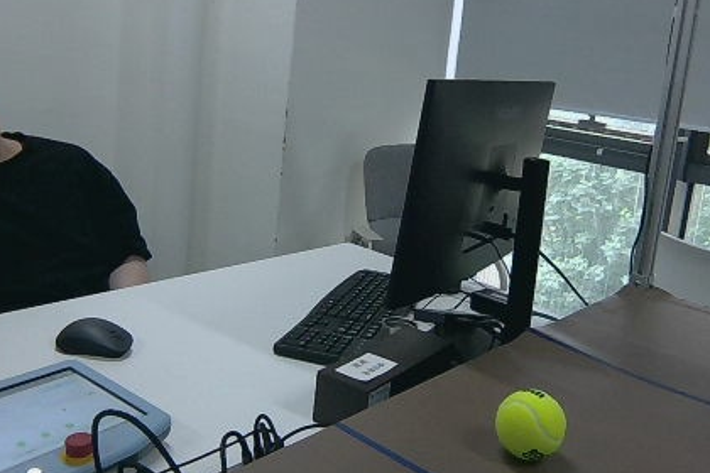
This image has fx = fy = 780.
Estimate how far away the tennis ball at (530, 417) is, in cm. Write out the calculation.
Actual size: about 6.7 cm
Edges: (530, 389), (530, 460)
Apparent size = 460 - 389 = 71 px
Distance from the camera = focal length * actual size / apparent size = 780 * 6.7 / 71 = 73.6 cm
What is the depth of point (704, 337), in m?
1.186
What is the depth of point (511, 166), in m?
1.316
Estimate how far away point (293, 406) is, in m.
1.041
